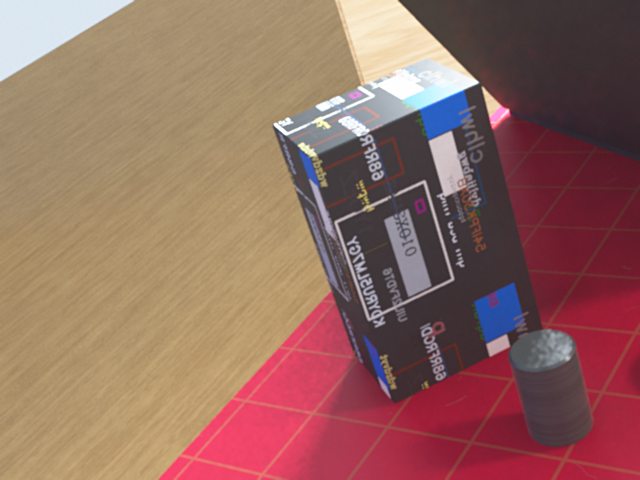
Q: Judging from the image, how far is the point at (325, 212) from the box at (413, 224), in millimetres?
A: 50 mm
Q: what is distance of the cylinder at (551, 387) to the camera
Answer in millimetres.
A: 525 mm
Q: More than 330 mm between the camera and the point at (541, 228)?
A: Yep
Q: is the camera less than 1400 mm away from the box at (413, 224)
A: Yep
